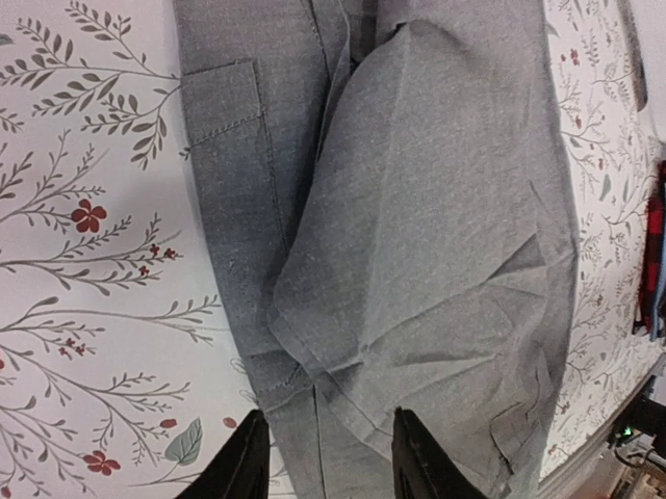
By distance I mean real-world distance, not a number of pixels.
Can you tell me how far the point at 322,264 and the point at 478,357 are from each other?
0.127 metres

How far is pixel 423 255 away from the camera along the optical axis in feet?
0.531

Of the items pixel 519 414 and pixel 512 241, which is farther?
pixel 519 414

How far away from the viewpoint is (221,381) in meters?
0.153

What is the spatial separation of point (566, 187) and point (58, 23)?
1.037 feet

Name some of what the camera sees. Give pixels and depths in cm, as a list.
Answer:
- chest pocket (224, 115): 13.4 cm

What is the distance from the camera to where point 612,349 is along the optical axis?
332 millimetres

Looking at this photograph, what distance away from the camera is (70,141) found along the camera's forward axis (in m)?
0.113

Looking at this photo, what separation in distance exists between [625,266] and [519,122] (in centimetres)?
27.7

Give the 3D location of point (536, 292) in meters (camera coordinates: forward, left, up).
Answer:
(0.208, -0.138, -0.032)

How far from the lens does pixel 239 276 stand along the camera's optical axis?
0.475ft

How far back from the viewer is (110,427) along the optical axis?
0.134 meters

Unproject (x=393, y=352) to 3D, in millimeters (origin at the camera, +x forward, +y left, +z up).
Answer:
(171, -32, -54)

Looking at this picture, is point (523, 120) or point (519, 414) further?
point (519, 414)

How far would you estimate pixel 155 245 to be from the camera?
0.439 feet

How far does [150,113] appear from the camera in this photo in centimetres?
12.5

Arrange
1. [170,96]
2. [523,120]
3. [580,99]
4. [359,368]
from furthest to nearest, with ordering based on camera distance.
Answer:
[580,99], [523,120], [359,368], [170,96]

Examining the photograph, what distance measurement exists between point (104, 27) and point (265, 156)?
0.094 m
